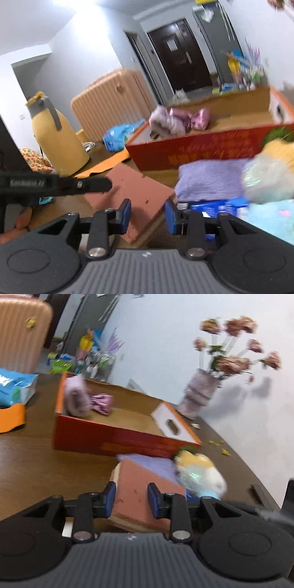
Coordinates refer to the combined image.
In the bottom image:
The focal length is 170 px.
Depth of the terracotta sponge at (133, 497) from the viewer, in metres? Just the number.
0.148
Estimate the camera's range to the tissue pack at (5, 387). In metres, please. Just the number.
0.245
Give me the depth of the grey-pink plush at (77, 400). In metres, please. Just the number.
0.327
Given 3 m, is point (130, 386) nearer the camera than that?
yep
Does point (142, 513) lie beyond 0.07 m of the camera?
yep
